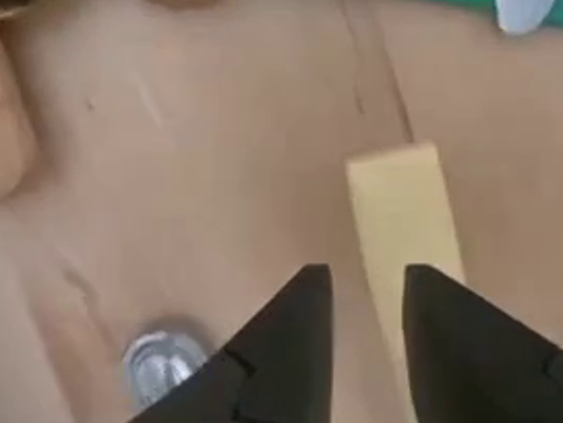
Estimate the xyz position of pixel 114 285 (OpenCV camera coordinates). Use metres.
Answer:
(-0.036, 0.016, 0.148)

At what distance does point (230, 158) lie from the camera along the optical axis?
0.462ft

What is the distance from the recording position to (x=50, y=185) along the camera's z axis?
0.14m

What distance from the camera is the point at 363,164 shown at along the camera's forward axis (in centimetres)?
13.7

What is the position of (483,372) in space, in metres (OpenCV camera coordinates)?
(0.021, 0.017, 0.070)

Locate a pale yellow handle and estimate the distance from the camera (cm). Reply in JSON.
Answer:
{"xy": [404, 214], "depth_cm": 13.6}

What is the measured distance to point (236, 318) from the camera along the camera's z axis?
0.481 ft

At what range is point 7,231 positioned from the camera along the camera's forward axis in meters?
0.15

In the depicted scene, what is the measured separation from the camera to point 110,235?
0.15m

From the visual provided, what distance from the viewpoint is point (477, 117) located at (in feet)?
0.44

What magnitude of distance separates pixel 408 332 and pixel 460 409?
0.02 m

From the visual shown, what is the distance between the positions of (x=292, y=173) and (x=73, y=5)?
0.06 metres

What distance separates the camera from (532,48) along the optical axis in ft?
0.43

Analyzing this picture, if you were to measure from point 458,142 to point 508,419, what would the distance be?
8.2 centimetres

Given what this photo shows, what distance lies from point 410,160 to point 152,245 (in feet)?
0.19
